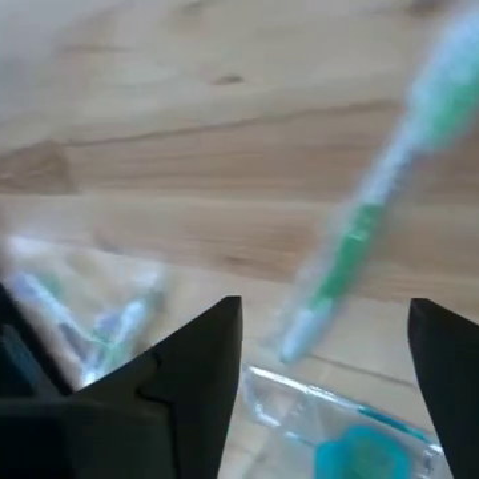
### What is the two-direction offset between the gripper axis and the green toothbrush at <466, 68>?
right 0.036 meters, then up 0.059 meters

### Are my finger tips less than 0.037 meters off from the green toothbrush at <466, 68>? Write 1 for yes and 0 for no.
0

